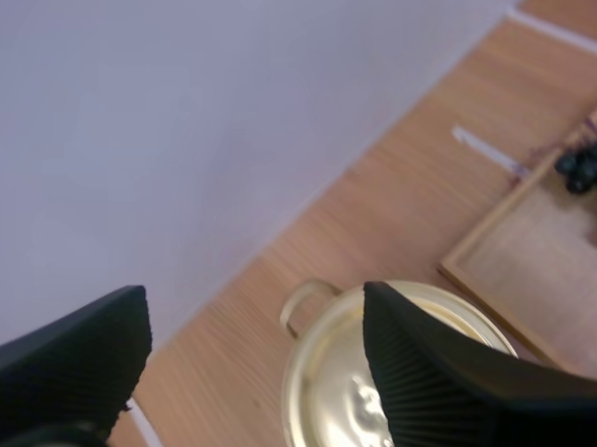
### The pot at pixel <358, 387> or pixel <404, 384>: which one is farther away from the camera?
the pot at pixel <358, 387>

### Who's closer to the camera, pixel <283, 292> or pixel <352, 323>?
pixel <352, 323>

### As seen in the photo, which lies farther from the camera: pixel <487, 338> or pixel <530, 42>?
pixel <530, 42>

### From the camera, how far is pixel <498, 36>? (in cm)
about 43.4 centimetres

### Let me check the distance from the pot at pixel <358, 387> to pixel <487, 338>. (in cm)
about 9.8 centimetres

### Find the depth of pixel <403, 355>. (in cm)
about 8.7 centimetres

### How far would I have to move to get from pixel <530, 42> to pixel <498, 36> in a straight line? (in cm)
about 3.5 centimetres

